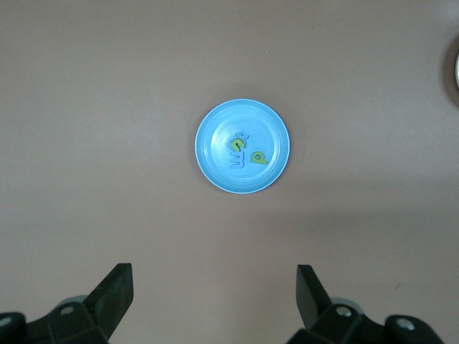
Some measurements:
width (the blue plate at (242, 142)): 19.9 cm.
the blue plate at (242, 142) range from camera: 60.2 cm.
